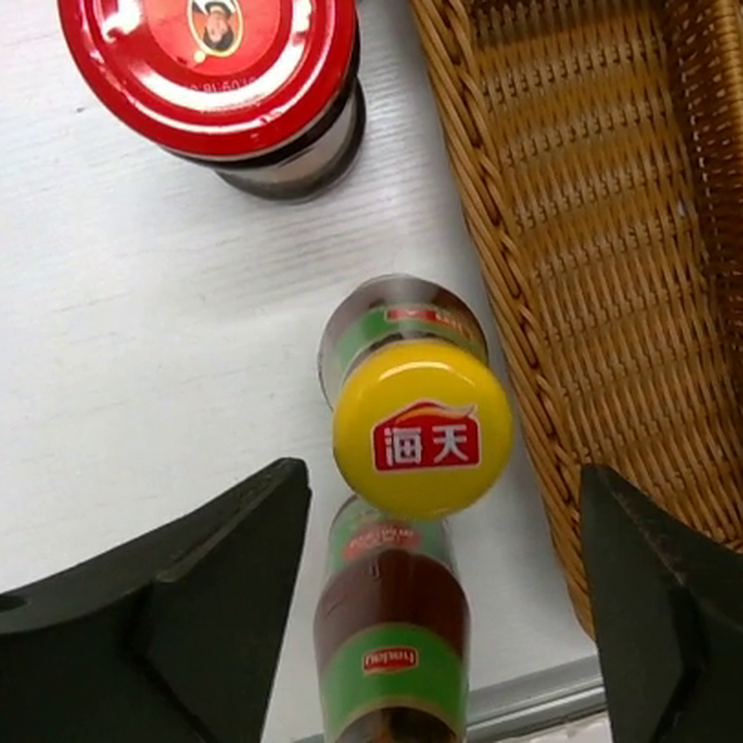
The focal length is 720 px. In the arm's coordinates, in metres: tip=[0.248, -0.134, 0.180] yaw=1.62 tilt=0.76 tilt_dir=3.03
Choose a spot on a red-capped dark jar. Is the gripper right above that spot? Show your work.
Red-capped dark jar: pixel (220, 53)
Where the gripper would land: (439, 479)
Error right in the picture: about -0.047 m
Error up in the picture: about 0.092 m
Picture right, in the arm's axes = (cos(yaw), sin(yaw)) = (cos(1.62), sin(1.62)) = (-0.049, 0.999)
Picture up, in the arm's axes = (-sin(yaw), cos(yaw)) = (-0.999, -0.049)
Move = error right * picture right + error up * picture up = -0.047 * (-0.049, 0.999) + 0.092 * (-0.999, -0.049) = (-0.090, -0.051) m
New position = tip + move = (0.248, -0.134) + (-0.090, -0.051) = (0.158, -0.185) m
Length of the move = sqrt((-0.090)^2 + (-0.051)^2) = 0.103 m
Lined up (within 0.02 m)? 0.103 >= 0.02, so no
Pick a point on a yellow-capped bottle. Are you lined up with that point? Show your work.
Yellow-capped bottle: pixel (419, 405)
Where the gripper would land: (439, 479)
Error right in the picture: about -0.006 m
Error up in the picture: about 0.018 m
Picture right, in the arm's axes = (cos(yaw), sin(yaw)) = (cos(1.62), sin(1.62)) = (-0.049, 0.999)
Picture up, in the arm's axes = (-sin(yaw), cos(yaw)) = (-0.999, -0.049)
Move = error right * picture right + error up * picture up = -0.006 * (-0.049, 0.999) + 0.018 * (-0.999, -0.049) = (-0.018, -0.007) m
New position = tip + move = (0.248, -0.134) + (-0.018, -0.007) = (0.230, -0.141) m
Length of the move = sqrt((-0.018)^2 + (-0.007)^2) = 0.019 m
Lined up (within 0.02 m)? 0.019 < 0.02, so yes
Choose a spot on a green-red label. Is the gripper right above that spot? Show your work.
Green-red label: pixel (396, 665)
Where the gripper would land: (439, 479)
Error right in the picture: about -0.009 m
Error up in the picture: about -0.056 m
Picture right, in the arm's axes = (cos(yaw), sin(yaw)) = (cos(1.62), sin(1.62)) = (-0.049, 0.999)
Picture up, in the arm's axes = (-sin(yaw), cos(yaw)) = (-0.999, -0.049)
Move = error right * picture right + error up * picture up = -0.009 * (-0.049, 0.999) + (-0.056) * (-0.999, -0.049) = (0.056, -0.006) m
New position = tip + move = (0.248, -0.134) + (0.056, -0.006) = (0.304, -0.140) m
Length of the move = sqrt(0.056^2 + (-0.006)^2) = 0.056 m
Lined up (within 0.02 m)? 0.056 >= 0.02, so no
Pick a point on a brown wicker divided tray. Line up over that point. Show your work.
Brown wicker divided tray: pixel (718, 158)
Where the gripper would land: (439, 479)
Error right in the picture: about 0.123 m
Error up in the picture: about 0.092 m
Picture right, in the arm's axes = (cos(yaw), sin(yaw)) = (cos(1.62), sin(1.62)) = (-0.049, 0.999)
Picture up, in the arm's axes = (-sin(yaw), cos(yaw)) = (-0.999, -0.049)
Move = error right * picture right + error up * picture up = 0.123 * (-0.049, 0.999) + 0.092 * (-0.999, -0.049) = (-0.098, 0.118) m
New position = tip + move = (0.248, -0.134) + (-0.098, 0.118) = (0.150, -0.016) m
Length of the move = sqrt((-0.098)^2 + 0.118^2) = 0.153 m
Lined up before the move (within 0.02 m)? 0.153 >= 0.02, so no
